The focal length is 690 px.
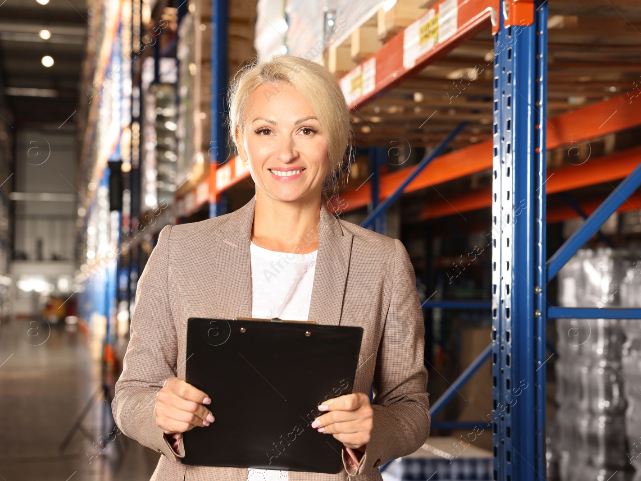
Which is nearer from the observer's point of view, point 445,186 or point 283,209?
point 283,209

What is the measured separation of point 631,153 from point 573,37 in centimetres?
171

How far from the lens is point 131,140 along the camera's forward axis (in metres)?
11.3

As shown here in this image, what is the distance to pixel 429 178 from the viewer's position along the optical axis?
478cm

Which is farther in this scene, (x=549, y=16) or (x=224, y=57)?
(x=224, y=57)

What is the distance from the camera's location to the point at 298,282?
163 cm

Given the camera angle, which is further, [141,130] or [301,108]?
[141,130]

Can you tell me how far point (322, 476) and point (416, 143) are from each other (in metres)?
3.58

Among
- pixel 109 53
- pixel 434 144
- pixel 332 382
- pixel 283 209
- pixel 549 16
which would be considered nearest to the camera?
pixel 332 382

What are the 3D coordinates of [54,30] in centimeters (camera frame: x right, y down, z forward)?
(-1133, -895, 2934)

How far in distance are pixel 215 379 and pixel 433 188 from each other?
16.6 ft

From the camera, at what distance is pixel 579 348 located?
4.19 m

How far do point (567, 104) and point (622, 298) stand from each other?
3.87ft

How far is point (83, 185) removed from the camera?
124 ft

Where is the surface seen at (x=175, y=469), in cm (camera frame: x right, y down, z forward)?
(-32, 51, 154)

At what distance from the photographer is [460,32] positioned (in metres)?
2.09

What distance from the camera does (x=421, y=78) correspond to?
119 inches

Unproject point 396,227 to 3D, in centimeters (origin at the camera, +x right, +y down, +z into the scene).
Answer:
(65, -11, 599)

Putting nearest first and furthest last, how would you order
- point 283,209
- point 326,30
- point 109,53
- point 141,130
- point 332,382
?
point 332,382, point 283,209, point 326,30, point 141,130, point 109,53

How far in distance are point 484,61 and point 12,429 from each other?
7.09 m

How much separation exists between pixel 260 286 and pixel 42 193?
4839 cm

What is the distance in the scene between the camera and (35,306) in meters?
37.1

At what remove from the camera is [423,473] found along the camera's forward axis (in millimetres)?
3906
